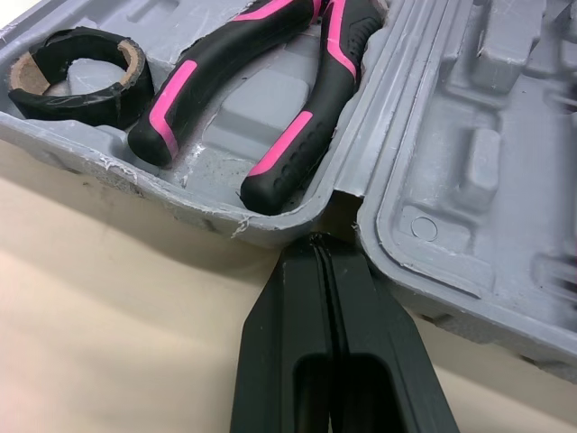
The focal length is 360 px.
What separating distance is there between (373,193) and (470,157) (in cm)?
3.8

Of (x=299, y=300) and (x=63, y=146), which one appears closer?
(x=299, y=300)

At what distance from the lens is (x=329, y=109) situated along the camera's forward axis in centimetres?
10.4

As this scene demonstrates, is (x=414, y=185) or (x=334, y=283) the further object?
(x=414, y=185)

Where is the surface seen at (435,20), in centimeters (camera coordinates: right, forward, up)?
(5.5, 13.0, 7.5)

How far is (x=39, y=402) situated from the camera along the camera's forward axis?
0.270 feet

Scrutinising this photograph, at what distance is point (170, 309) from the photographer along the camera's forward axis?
9.4 centimetres

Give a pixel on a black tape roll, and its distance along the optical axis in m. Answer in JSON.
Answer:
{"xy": [77, 76], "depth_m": 0.116}

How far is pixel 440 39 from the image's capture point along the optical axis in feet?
0.407

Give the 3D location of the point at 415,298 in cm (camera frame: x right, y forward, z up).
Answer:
(2.8, 7.8, -1.7)

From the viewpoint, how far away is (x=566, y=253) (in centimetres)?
9.3

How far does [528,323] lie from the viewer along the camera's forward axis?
0.238ft

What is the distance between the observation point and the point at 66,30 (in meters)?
0.120

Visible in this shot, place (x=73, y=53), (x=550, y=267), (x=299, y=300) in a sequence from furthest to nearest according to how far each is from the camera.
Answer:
1. (x=73, y=53)
2. (x=550, y=267)
3. (x=299, y=300)

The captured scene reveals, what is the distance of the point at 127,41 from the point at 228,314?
0.098 metres

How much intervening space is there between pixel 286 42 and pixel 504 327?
11.8cm

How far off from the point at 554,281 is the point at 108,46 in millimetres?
155

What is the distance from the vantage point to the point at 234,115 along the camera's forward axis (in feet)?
0.368
